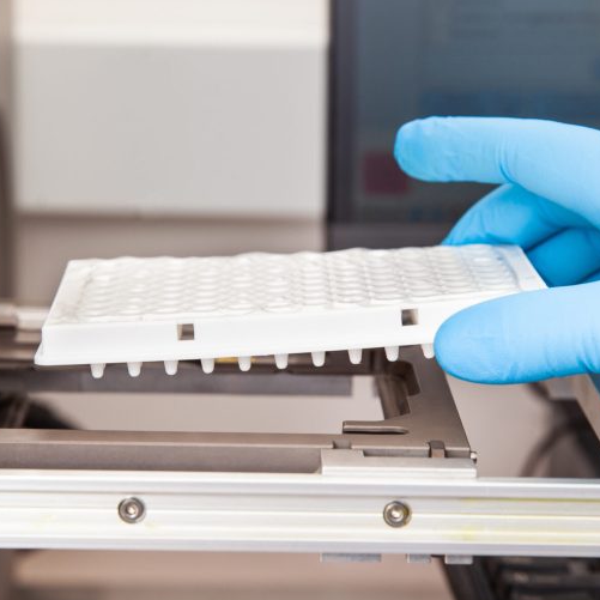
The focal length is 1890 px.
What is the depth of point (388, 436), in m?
0.453
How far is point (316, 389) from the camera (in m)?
0.539
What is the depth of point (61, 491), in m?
0.430
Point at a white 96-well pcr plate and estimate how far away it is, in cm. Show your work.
Location: (268, 305)
Opposite edges: (46, 323), (541, 280)
Span in pixels = sqrt((541 - 46)**2 + (323 - 280)**2) = 497 px
Physical span ~ 12.2 cm
Distance = focal length * physical span / span in pixels = 1890 * 12.2 / 497 = 46.4 cm
